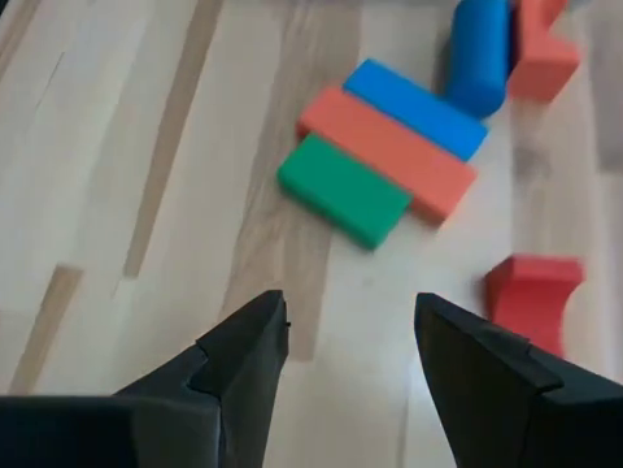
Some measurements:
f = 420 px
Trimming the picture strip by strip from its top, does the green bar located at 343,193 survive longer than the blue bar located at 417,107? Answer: Yes
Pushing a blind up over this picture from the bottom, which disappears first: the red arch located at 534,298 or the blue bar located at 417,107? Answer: The red arch
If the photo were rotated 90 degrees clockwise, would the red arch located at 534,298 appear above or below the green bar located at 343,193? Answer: Below
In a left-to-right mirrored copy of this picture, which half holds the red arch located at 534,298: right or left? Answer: Left
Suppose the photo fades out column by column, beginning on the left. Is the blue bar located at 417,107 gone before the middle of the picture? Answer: No
